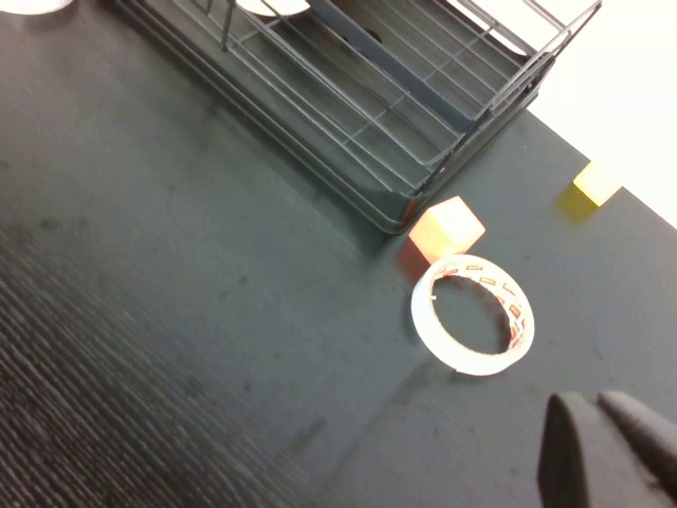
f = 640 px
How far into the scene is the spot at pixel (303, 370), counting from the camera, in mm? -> 429
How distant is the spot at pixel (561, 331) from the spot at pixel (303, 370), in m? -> 0.231
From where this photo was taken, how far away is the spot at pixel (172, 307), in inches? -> 16.5
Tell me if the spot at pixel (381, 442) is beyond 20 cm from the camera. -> Yes.
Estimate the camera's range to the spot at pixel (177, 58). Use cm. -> 52.8
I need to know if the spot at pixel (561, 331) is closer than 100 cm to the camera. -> Yes.
